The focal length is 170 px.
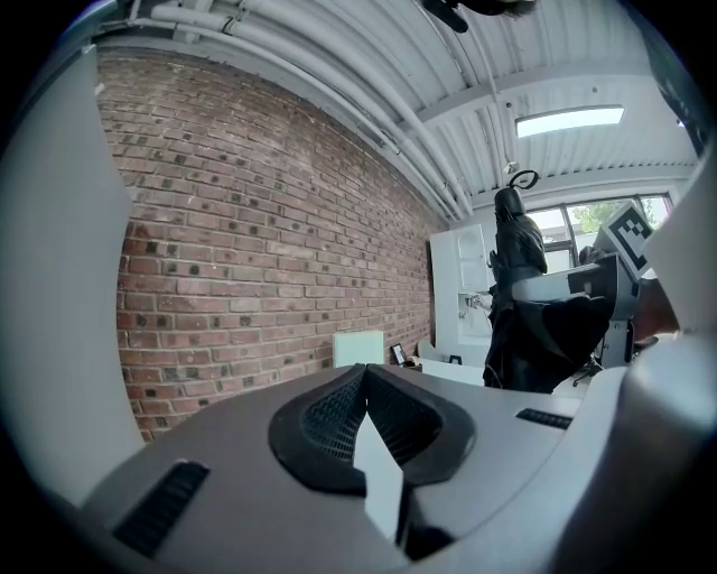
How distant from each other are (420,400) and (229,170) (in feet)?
2.884

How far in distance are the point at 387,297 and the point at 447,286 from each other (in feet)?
2.691

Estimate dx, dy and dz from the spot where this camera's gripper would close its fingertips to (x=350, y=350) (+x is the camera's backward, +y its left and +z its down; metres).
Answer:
(-0.646, 0.068, 0.251)

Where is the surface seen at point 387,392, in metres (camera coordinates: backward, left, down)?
(-0.086, -0.013, 0.061)

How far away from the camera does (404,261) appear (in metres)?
1.440

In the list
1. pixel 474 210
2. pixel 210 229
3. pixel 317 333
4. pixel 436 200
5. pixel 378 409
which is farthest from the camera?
pixel 474 210

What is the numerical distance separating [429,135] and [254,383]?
2.012 m

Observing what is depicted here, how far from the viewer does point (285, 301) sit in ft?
2.203

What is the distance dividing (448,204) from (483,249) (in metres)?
1.172

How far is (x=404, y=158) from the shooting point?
135.5 centimetres

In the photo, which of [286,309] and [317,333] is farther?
[317,333]

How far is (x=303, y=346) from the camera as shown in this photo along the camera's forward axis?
71.1 centimetres

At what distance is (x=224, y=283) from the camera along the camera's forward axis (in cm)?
50.5

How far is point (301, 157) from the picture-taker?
0.756 meters

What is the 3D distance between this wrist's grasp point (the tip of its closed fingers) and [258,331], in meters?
0.636

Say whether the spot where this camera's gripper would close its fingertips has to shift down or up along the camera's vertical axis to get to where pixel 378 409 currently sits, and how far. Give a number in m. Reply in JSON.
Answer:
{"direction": "down", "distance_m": 0.024}

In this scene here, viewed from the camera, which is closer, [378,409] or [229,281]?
[378,409]

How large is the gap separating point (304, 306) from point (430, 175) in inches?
71.66

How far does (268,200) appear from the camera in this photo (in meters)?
0.633

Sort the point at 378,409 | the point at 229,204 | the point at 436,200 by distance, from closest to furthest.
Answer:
the point at 378,409 < the point at 229,204 < the point at 436,200

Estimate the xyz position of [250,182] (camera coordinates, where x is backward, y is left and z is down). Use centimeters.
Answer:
(-57.1, 47.1, -43.0)

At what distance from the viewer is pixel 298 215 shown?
0.740 metres

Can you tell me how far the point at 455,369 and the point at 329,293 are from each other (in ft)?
3.172

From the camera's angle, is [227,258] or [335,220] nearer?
[227,258]

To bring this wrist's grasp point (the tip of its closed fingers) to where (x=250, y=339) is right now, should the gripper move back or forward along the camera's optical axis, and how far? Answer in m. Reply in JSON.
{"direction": "forward", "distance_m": 0.444}

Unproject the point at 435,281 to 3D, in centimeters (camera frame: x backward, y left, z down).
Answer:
(-172.6, -76.7, -3.1)

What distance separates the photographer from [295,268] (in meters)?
0.716
